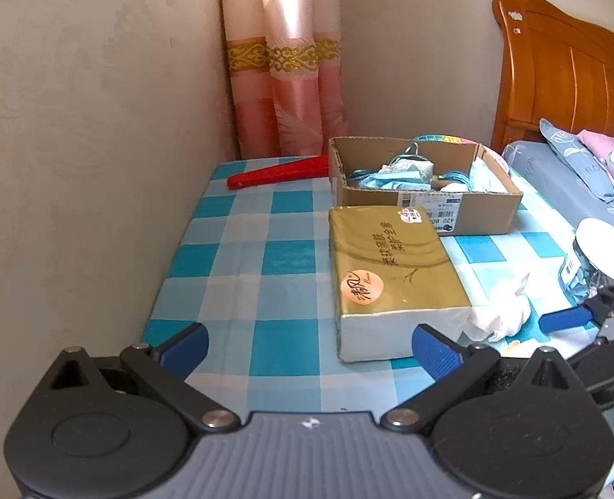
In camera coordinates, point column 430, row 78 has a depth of 40 inches.
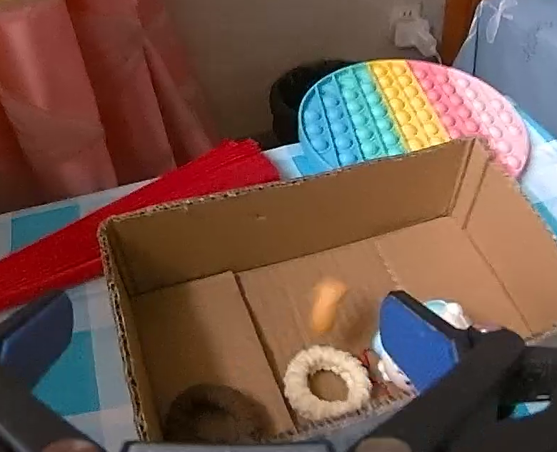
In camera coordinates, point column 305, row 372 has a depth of 11 inches.
